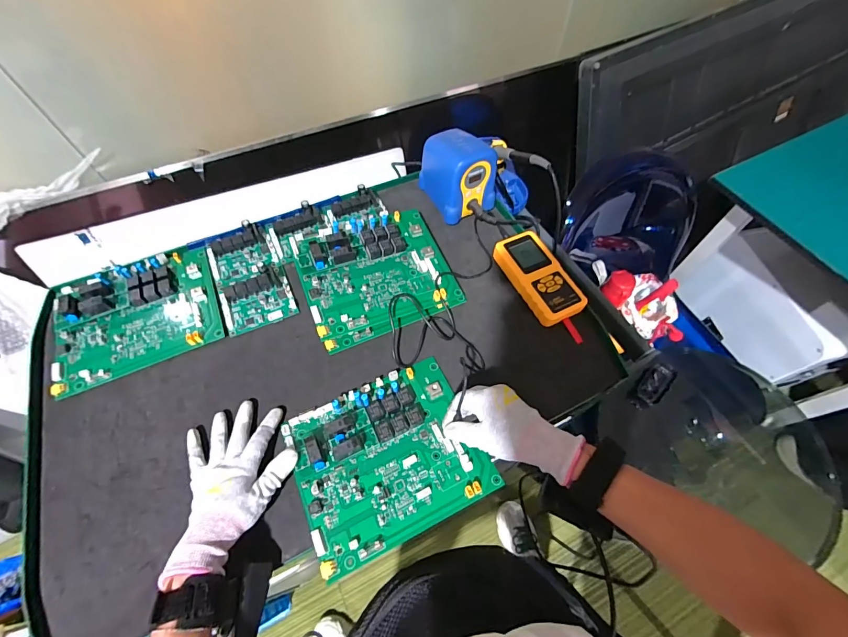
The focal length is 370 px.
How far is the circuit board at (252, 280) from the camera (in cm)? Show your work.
Edges: (234, 230), (264, 325)
Actual span ≈ 14.5 cm
Span in the image = sqrt((264 - 234)^2 + (325 - 230)^2) = 100 px
Distance = focal length * actual span / span in the image = 370 * 14.5 / 100 = 53.6 cm
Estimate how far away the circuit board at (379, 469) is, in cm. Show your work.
Edges: (316, 557), (491, 458)
Actual span ≈ 22.4 cm
Span in the image = sqrt((491 - 316)^2 + (557 - 458)^2) = 201 px
Distance = focal length * actual span / span in the image = 370 * 22.4 / 201 = 41.2 cm
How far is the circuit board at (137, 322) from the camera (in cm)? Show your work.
Edges: (50, 367), (219, 304)
Actual span ≈ 24.7 cm
Span in the image = sqrt((219 - 50)^2 + (367 - 304)^2) = 180 px
Distance = focal length * actual span / span in the image = 370 * 24.7 / 180 = 50.8 cm
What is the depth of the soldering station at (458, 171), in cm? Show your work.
Edges: (454, 128), (454, 225)
Actual span ≈ 15.3 cm
Span in the image = 225 - 128 = 97 px
Distance = focal length * actual span / span in the image = 370 * 15.3 / 97 = 58.4 cm
